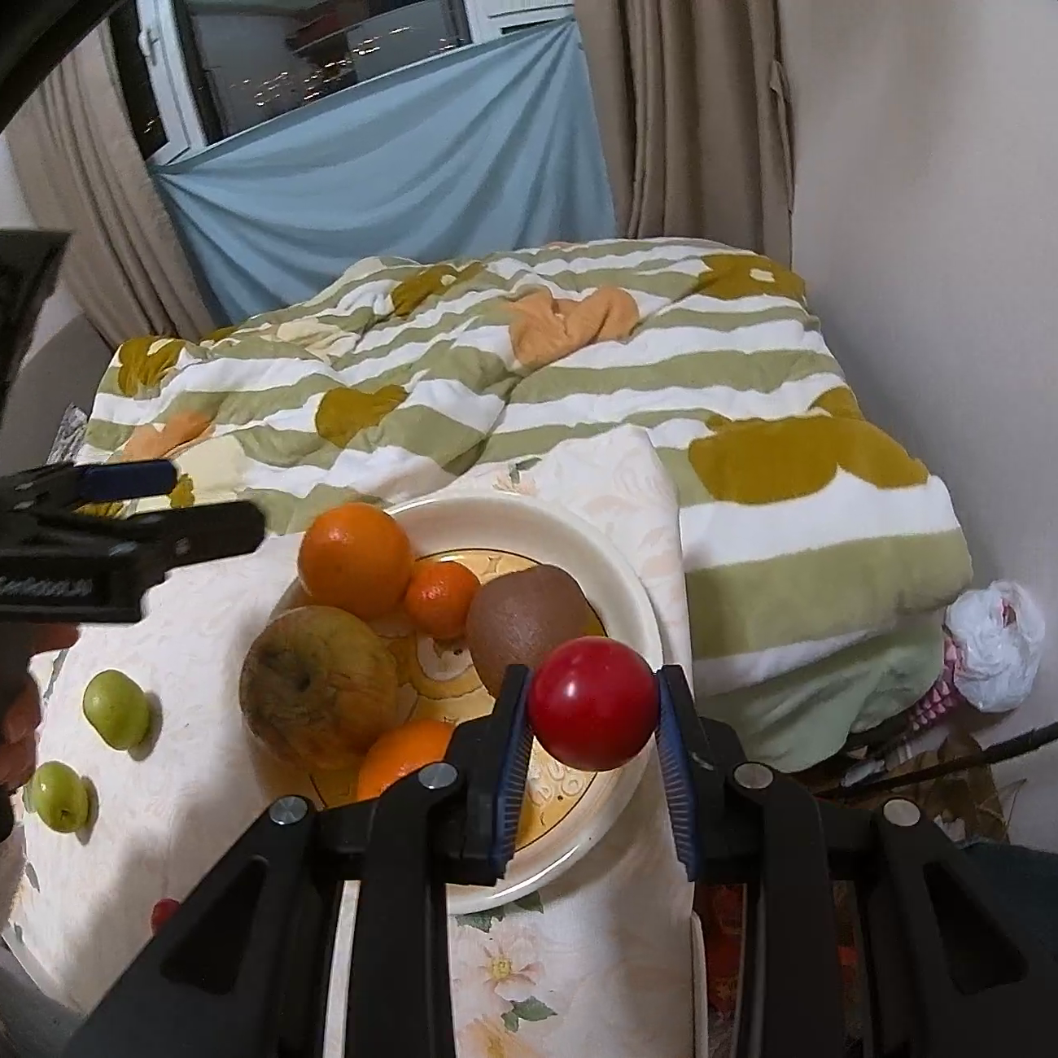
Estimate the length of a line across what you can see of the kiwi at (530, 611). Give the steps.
Physical size: about 5.3 cm
Endpoints: (470, 653), (576, 581)
Size in pixels = sqrt((576 - 470)^2 + (653 - 581)^2) = 128 px
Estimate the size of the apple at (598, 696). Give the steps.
Physical size: about 2.9 cm
Endpoints: (560, 760), (628, 647)
Size in pixels = sqrt((628 - 560)^2 + (760 - 647)^2) = 132 px
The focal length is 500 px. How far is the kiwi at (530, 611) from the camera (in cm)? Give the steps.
Distance from the camera = focal length * physical size / size in pixels = 500 * 5.3 / 128 = 20.7 cm
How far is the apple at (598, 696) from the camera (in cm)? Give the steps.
Distance from the camera = focal length * physical size / size in pixels = 500 * 2.9 / 132 = 11.0 cm
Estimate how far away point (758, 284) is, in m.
0.78
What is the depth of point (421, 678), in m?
0.23
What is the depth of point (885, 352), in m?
0.71
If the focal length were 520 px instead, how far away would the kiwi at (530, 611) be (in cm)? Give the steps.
Distance from the camera = focal length * physical size / size in pixels = 520 * 5.3 / 128 = 21.5 cm
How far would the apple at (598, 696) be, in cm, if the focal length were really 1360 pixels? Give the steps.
Distance from the camera = focal length * physical size / size in pixels = 1360 * 2.9 / 132 = 29.9 cm
